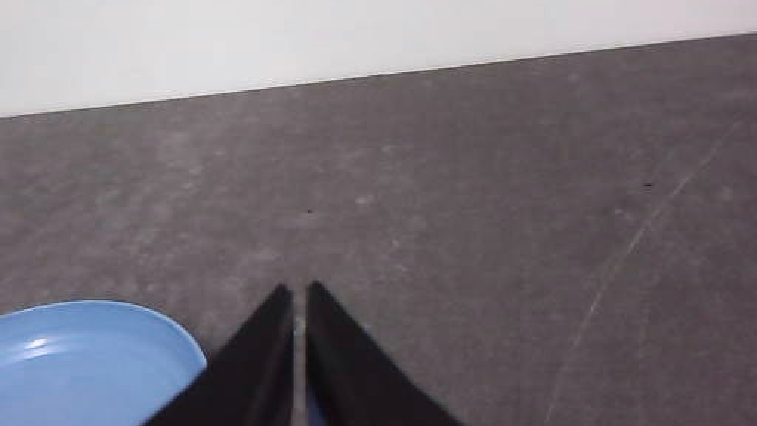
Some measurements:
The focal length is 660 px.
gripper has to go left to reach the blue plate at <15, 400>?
Yes

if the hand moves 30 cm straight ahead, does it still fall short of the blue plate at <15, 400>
No

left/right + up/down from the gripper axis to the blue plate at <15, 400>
14.3 cm left; 17.1 cm down

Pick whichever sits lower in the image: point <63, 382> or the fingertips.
Point <63, 382>

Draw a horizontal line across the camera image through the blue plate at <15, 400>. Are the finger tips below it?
No

